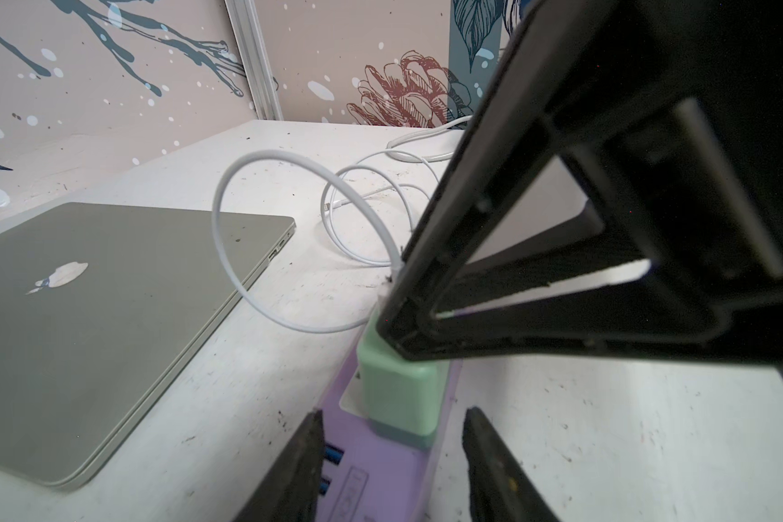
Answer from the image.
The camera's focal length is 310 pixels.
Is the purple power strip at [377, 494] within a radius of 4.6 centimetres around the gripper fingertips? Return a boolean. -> true
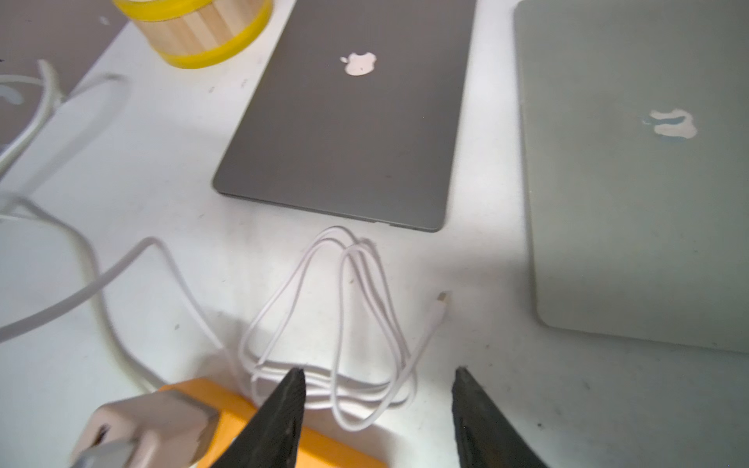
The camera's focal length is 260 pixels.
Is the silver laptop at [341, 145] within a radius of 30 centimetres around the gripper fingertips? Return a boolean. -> true
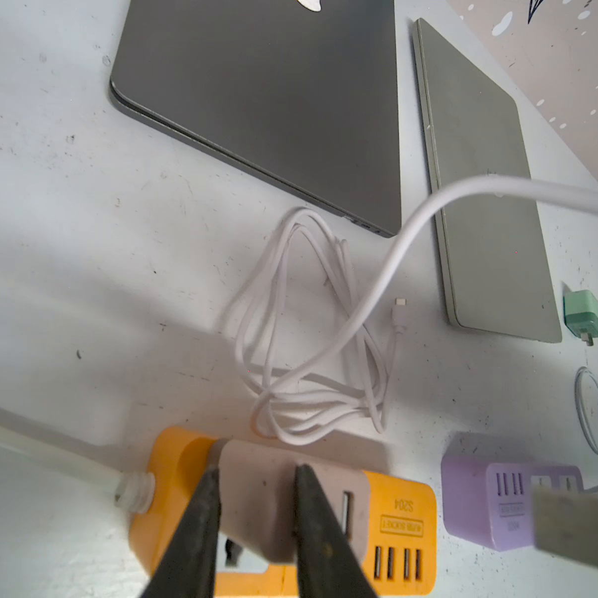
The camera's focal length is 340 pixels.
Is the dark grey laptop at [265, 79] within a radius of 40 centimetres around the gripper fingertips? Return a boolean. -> true
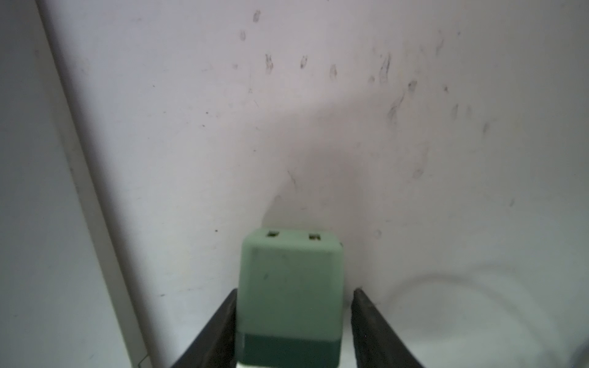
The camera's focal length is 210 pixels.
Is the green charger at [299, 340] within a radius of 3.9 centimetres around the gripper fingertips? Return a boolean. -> true
